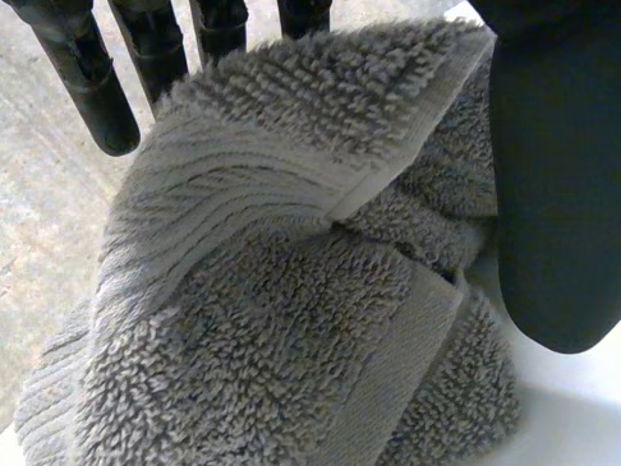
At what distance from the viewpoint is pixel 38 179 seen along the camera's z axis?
63.5 centimetres

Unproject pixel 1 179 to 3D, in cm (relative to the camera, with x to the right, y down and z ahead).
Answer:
(-38.1, -6.6, 61.6)

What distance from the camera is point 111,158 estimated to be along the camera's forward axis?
26.86 inches

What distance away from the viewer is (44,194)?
0.637 m

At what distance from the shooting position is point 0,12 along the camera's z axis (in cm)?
62.9

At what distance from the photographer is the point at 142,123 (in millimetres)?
701

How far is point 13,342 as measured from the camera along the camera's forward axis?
61.0cm

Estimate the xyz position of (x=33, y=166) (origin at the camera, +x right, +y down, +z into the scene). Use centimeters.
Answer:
(-35.1, -8.4, 63.4)

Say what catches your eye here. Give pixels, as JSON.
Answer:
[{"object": "folded cloth", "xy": [270, 351]}]

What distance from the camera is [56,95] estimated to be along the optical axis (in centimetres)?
65.3

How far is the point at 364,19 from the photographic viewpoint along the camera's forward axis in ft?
2.971
